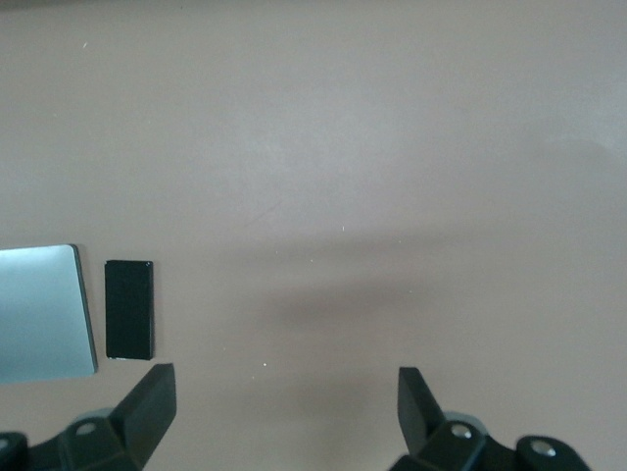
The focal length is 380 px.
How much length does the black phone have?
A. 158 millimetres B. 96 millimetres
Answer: A. 158 millimetres
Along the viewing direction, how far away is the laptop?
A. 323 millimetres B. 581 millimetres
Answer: B. 581 millimetres
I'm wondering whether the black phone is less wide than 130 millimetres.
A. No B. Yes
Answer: B. Yes
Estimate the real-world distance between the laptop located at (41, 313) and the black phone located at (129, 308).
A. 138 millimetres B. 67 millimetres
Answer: A. 138 millimetres
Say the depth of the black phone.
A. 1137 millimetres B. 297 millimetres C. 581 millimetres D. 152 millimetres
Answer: C. 581 millimetres
